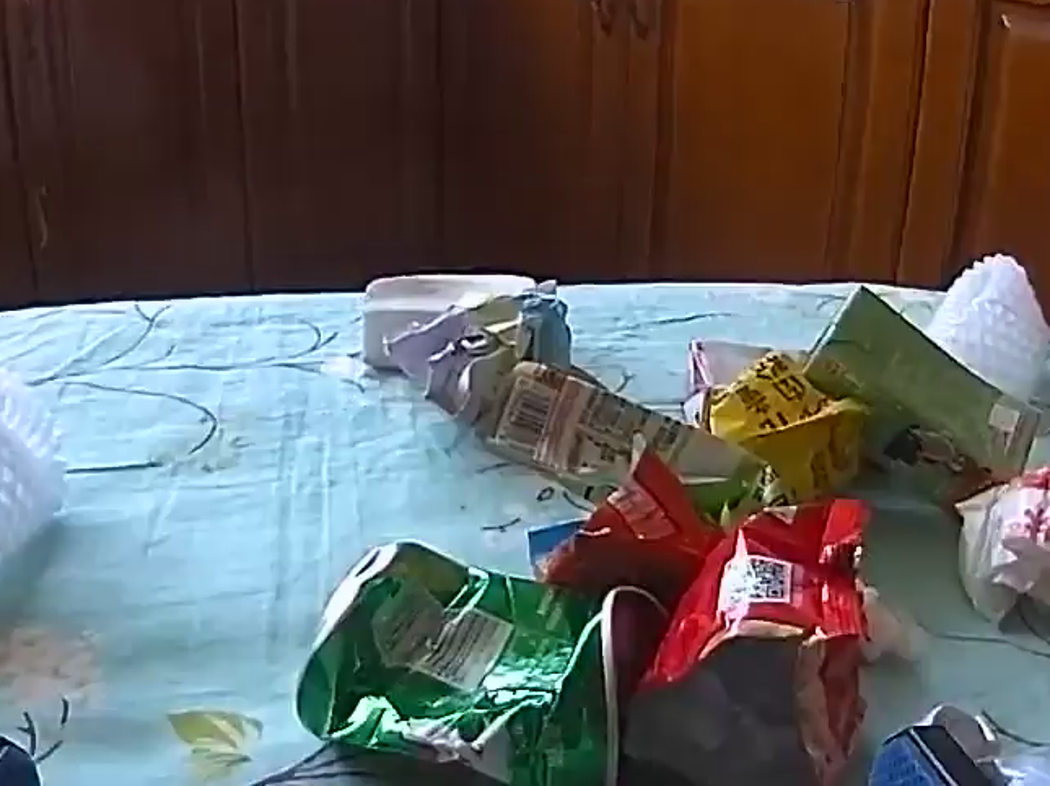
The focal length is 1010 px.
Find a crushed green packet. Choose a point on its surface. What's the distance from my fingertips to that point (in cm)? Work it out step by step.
Where the fingertips would meet: pixel (445, 710), depth ≈ 13.1 cm
Crushed green packet: pixel (437, 661), depth ≈ 23.7 cm
Ahead = object depth − fingertip depth = 23.7 − 13.1 = 10.6 cm
Right of the fingertips ≈ -0.2 cm
Down from the fingertips ≈ 1.6 cm
Distance = √(ahead² + right² + down²) = √(10.6² + (-0.2)² + 1.6²) = 10.7 cm
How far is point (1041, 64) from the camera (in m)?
0.764
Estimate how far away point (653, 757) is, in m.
0.223
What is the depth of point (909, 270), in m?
0.978
